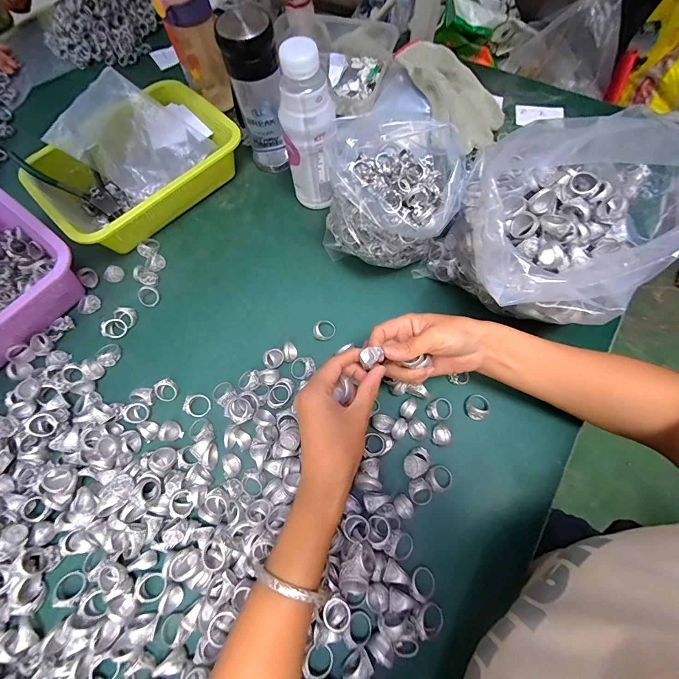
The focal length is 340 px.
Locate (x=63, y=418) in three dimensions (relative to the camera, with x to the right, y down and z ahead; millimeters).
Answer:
(-322, 92, 394)

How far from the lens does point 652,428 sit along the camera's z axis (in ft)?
1.040

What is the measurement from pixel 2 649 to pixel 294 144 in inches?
23.35

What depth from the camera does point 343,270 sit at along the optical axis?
0.474 m

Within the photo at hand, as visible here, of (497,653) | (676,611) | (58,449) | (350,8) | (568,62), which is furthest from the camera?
(350,8)

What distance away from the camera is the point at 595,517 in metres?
0.997

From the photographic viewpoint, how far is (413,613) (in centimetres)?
31.6

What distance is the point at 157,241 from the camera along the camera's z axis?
49.5 centimetres

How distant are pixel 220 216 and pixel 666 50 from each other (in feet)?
4.880

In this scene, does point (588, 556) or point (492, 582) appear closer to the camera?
point (588, 556)

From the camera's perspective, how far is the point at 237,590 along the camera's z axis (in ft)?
1.027

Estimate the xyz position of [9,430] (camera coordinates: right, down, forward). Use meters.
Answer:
(-0.380, 0.105, 0.390)

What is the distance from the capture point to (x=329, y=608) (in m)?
0.320

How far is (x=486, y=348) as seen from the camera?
33.1 centimetres

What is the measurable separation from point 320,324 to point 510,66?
1445mm

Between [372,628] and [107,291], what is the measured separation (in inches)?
20.20

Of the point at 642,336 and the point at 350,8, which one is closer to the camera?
the point at 642,336

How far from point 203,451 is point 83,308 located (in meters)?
0.265

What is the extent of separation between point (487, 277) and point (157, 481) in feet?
1.311

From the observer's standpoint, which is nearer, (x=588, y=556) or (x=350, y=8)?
(x=588, y=556)

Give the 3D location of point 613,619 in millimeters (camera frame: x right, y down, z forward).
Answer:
(162, 165, 199)

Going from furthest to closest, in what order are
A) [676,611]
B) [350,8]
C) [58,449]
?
[350,8], [58,449], [676,611]

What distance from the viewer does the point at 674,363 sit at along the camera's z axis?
3.742ft
